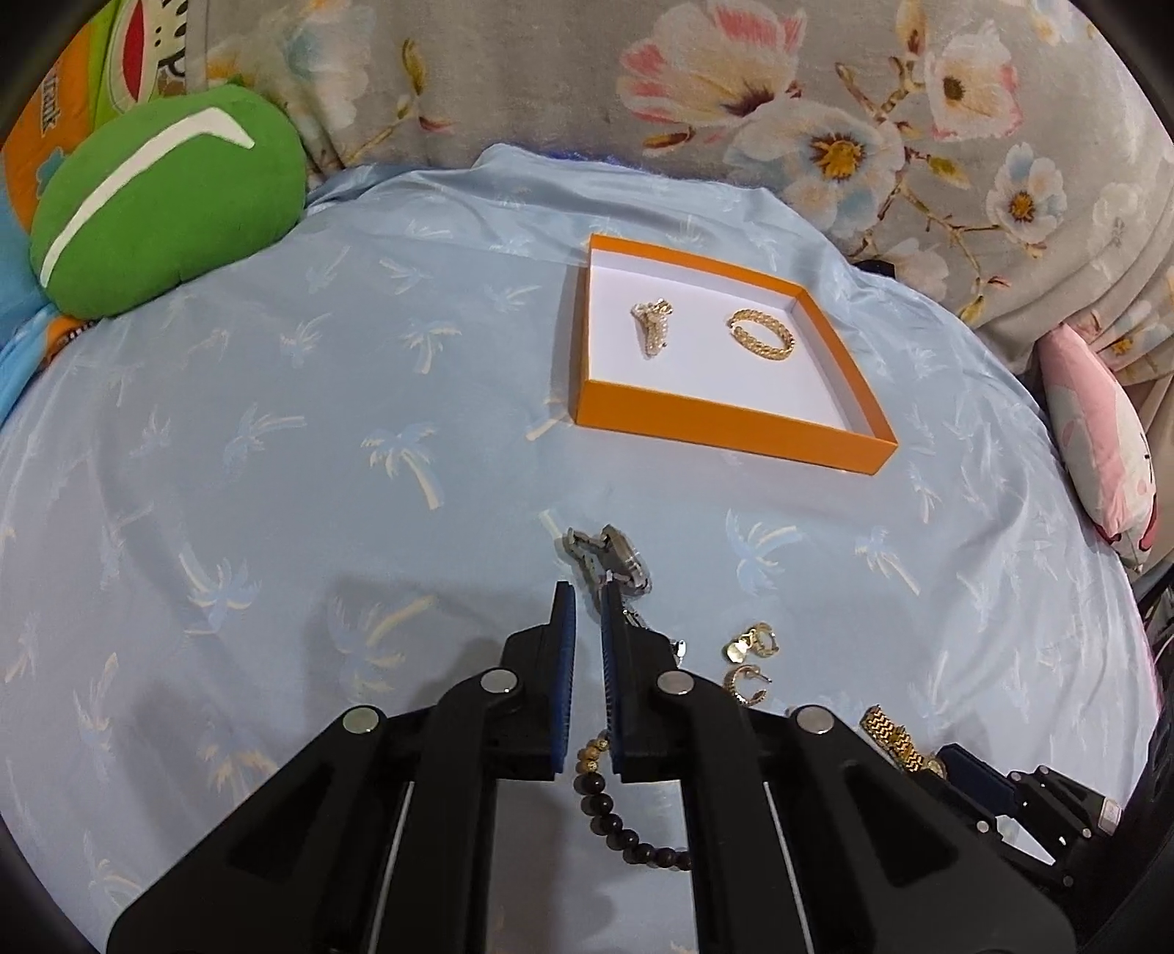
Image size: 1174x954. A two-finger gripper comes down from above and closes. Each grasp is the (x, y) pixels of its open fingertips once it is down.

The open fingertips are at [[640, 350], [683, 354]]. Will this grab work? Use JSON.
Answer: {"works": false, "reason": "slips"}

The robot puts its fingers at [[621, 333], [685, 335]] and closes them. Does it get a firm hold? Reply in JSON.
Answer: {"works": true}

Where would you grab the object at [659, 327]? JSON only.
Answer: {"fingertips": [[620, 326], [689, 335]]}

